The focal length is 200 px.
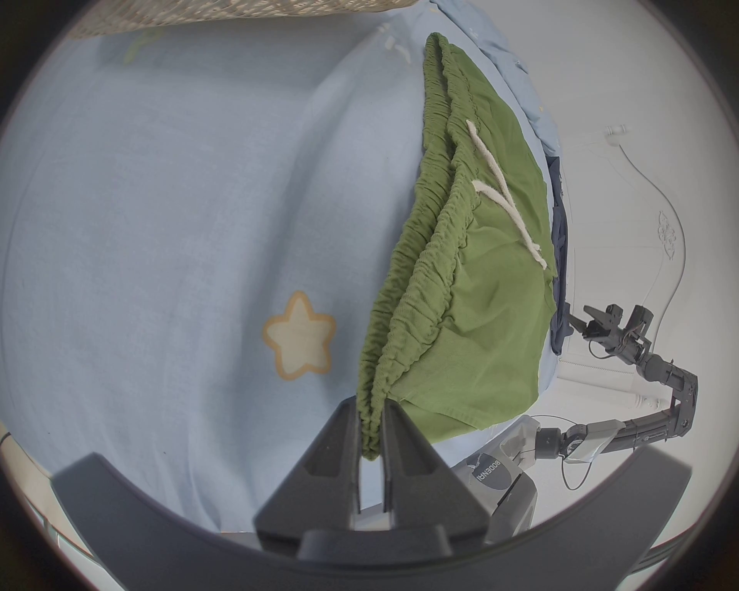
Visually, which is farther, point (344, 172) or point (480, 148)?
point (480, 148)

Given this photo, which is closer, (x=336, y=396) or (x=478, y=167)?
(x=336, y=396)

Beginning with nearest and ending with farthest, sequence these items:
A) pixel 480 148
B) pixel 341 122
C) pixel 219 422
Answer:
1. pixel 219 422
2. pixel 341 122
3. pixel 480 148

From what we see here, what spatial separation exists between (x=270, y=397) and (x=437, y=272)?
3.84 inches

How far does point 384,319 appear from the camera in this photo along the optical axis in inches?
3.73

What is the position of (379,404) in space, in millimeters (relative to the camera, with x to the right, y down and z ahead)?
(4, 45, 76)

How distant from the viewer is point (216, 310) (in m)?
0.06

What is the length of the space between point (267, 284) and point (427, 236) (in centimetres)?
8.4

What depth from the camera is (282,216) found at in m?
0.08

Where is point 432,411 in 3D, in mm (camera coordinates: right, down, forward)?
(44, 79, 122)

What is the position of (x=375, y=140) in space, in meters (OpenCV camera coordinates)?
(0.003, -0.091, 0.099)

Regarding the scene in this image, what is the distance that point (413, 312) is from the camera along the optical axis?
0.09 m

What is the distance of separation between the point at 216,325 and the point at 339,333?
0.176 feet

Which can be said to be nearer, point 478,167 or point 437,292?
point 437,292

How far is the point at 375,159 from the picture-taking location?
0.328 ft

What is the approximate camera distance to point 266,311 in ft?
0.25

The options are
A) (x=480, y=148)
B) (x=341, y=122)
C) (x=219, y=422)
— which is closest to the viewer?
(x=219, y=422)

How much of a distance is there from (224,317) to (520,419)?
2.038 ft

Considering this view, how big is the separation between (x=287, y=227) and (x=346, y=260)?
0.101 feet

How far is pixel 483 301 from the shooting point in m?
0.13

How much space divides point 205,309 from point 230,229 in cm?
3.1

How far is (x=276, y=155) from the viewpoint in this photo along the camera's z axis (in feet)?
0.23

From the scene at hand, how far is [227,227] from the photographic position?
64 mm
